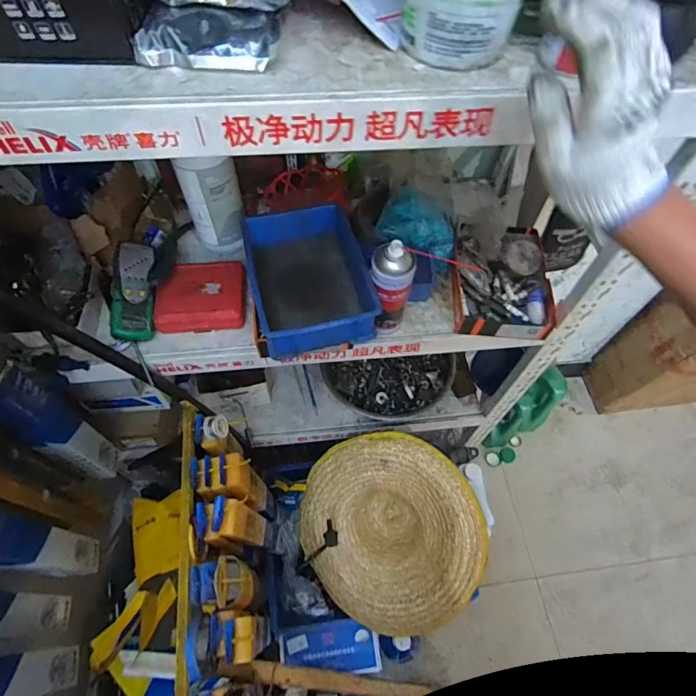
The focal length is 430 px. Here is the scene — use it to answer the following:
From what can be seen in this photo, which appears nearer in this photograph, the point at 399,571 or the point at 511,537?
the point at 399,571

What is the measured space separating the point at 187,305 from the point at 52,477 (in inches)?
13.77

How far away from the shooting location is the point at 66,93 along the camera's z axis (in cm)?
37.7

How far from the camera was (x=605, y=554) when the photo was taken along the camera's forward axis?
141.7 cm

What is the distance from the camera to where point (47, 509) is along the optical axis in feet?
2.27

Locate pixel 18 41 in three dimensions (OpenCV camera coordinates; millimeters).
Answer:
(-290, -270, 383)

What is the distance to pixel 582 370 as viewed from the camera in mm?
1673

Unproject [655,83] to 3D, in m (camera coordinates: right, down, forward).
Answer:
(0.198, -0.170, 0.279)

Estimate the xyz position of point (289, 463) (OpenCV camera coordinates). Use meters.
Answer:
(-0.180, 0.357, 1.345)

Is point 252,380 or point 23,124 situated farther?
point 252,380

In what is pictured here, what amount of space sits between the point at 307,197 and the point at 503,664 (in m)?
1.37

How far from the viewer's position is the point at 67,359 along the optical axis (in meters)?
0.69

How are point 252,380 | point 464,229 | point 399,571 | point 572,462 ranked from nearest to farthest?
1. point 464,229
2. point 399,571
3. point 252,380
4. point 572,462

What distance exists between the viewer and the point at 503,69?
1.353 ft

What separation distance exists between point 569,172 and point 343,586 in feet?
3.46

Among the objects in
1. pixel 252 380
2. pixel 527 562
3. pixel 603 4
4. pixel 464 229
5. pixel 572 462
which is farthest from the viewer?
pixel 572 462

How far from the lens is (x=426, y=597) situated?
1.00m

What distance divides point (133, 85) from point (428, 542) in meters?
1.02

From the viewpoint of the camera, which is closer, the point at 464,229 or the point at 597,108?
the point at 597,108

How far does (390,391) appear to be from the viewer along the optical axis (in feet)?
3.65

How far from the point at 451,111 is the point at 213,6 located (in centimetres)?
23.9

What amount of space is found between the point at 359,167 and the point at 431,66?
46.2 centimetres

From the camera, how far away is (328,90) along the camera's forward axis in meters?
0.39
